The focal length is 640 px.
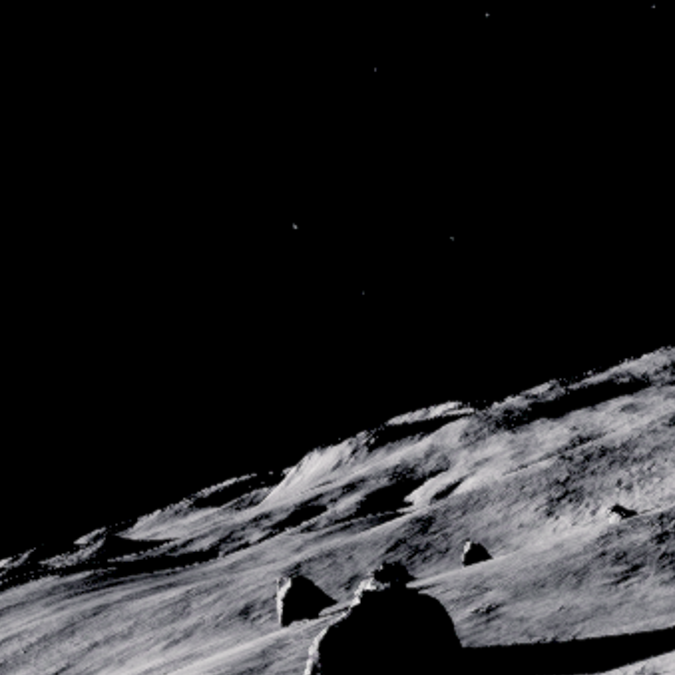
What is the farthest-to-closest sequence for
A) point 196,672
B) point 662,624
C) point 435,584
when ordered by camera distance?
1. point 435,584
2. point 196,672
3. point 662,624

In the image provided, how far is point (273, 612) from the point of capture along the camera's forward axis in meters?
58.8

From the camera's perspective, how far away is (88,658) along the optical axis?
66.8 m

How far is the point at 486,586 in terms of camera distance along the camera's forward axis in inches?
837

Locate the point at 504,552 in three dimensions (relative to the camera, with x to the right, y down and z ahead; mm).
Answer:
(16077, 20905, 57358)

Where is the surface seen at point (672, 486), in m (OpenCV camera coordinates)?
(30.88, 14.01, 55.19)

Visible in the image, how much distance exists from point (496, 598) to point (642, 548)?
6284 millimetres

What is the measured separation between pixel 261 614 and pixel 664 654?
5743 cm

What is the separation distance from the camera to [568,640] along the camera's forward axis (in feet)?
38.3

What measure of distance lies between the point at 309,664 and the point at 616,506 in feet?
118

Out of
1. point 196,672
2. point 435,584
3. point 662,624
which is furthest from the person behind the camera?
point 435,584

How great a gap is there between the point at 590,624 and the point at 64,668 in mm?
71208

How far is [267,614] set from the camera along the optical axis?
58.6 meters

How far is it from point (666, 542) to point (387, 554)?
175ft

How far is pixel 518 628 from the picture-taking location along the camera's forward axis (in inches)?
548

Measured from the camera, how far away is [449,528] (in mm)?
75079

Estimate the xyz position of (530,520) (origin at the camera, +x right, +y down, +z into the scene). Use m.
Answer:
(21.40, 20.60, 66.57)

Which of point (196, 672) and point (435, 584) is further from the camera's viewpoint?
point (435, 584)

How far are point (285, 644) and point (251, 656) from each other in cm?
123

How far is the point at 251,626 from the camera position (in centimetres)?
5478

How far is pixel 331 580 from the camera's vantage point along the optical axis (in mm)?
66066
